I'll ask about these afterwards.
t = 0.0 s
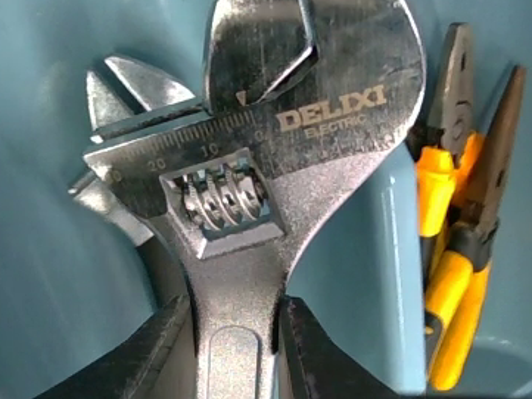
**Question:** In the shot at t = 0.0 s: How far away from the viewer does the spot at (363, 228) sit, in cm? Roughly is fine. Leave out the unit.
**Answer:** 17

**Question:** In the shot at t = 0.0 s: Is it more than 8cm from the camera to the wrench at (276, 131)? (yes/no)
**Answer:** Yes.

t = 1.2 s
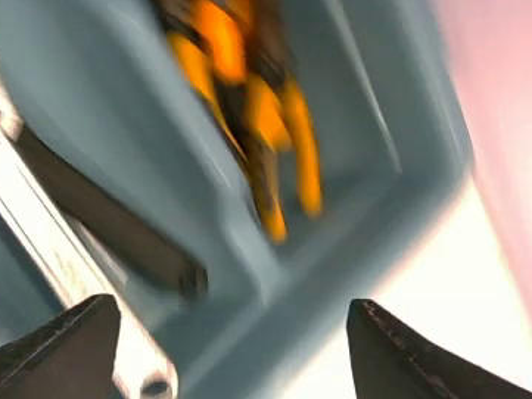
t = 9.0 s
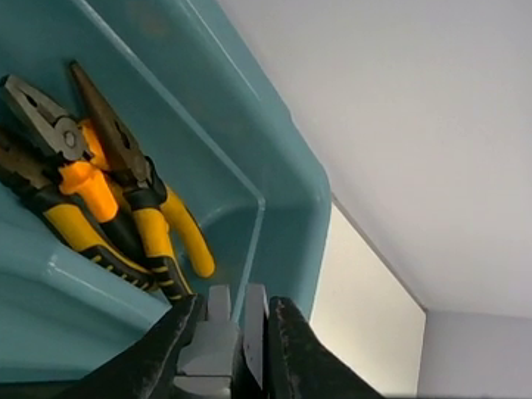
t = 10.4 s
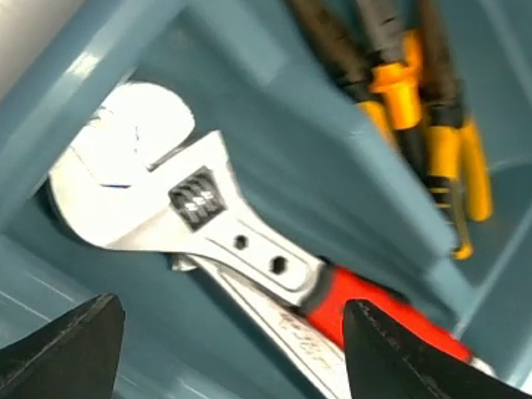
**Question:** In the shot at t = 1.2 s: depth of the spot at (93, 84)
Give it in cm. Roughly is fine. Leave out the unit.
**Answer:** 26

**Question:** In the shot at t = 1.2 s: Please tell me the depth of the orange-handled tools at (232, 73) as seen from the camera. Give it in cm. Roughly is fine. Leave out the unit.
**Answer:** 30

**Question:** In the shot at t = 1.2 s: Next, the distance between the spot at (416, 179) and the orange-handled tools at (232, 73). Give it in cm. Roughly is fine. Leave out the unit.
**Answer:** 13

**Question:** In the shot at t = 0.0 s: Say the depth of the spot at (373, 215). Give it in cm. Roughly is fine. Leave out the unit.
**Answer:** 16

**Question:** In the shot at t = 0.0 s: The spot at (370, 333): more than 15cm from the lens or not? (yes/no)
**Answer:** Yes.

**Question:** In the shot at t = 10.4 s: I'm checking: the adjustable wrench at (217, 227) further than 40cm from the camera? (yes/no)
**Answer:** No.

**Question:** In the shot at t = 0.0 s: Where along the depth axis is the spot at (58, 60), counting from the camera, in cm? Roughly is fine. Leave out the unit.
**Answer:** 17

